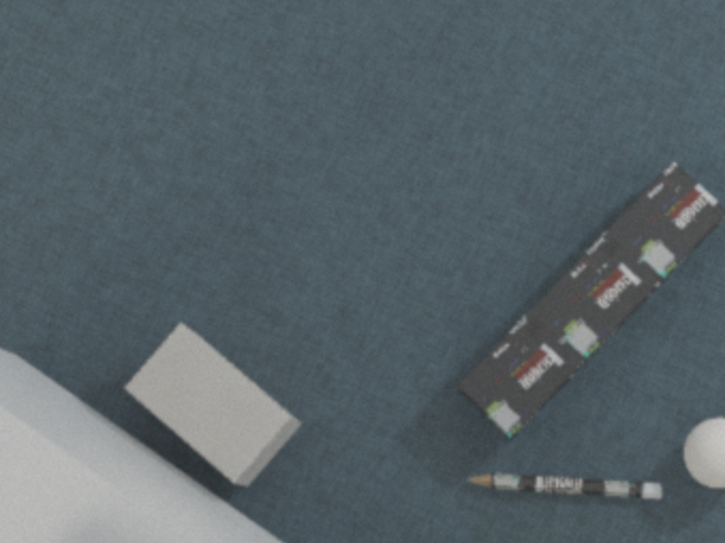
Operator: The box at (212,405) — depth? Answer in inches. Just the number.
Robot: 44.2
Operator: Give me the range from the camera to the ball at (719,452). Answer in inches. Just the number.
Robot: 43.9
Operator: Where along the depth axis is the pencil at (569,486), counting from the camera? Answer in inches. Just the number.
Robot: 45.3
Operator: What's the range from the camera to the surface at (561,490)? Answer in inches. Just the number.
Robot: 45.4
